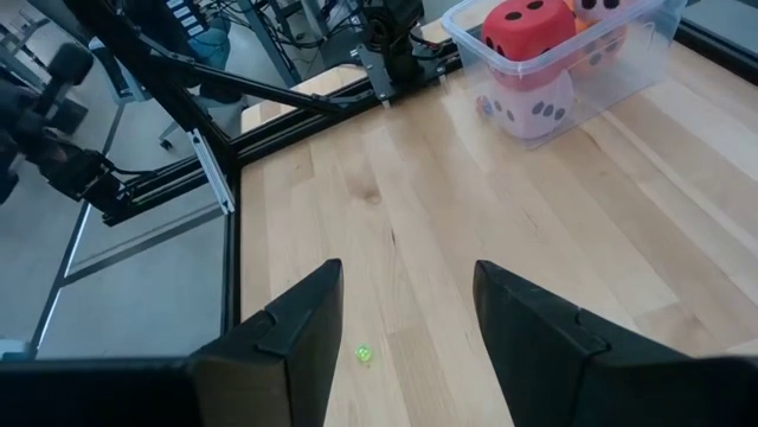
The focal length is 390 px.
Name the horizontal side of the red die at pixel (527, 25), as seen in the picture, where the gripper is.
Left.
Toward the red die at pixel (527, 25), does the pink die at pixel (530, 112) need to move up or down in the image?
Up.
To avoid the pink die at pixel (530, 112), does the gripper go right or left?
Left.
